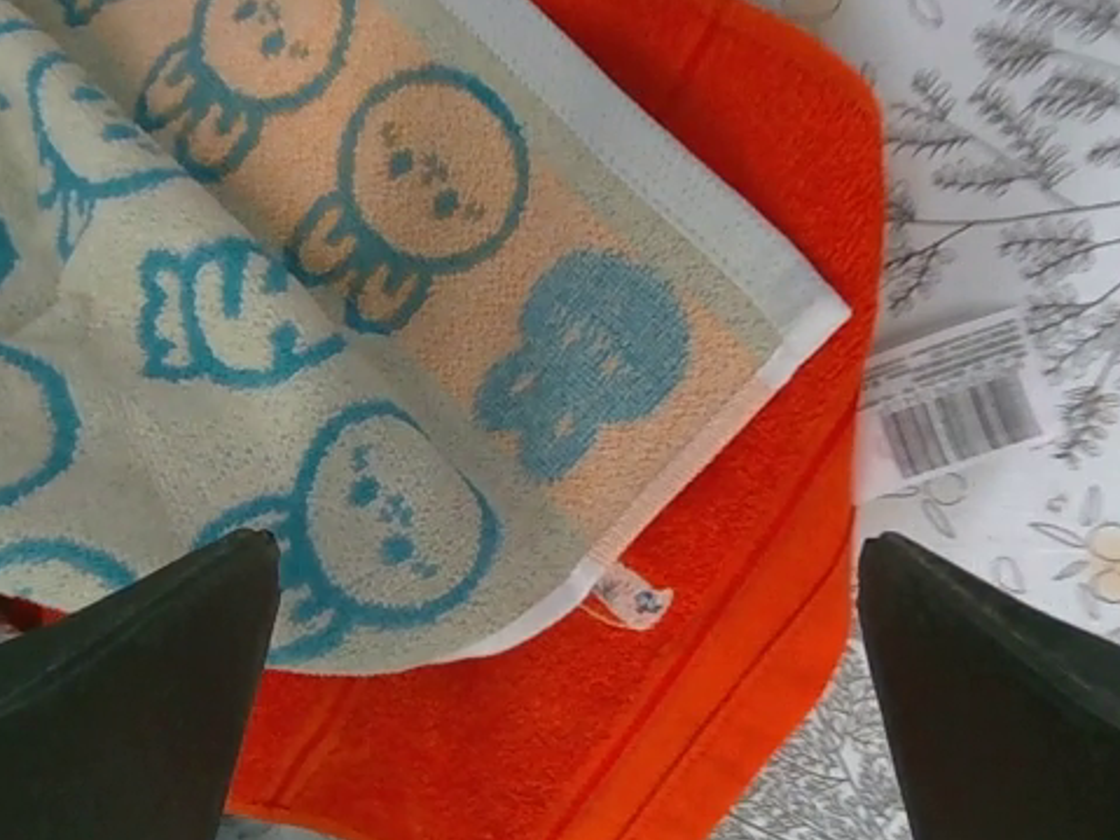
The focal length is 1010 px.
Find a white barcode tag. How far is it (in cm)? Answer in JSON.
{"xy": [955, 394], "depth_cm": 21.9}
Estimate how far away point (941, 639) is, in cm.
11.6
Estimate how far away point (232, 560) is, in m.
0.131
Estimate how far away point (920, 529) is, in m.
0.232
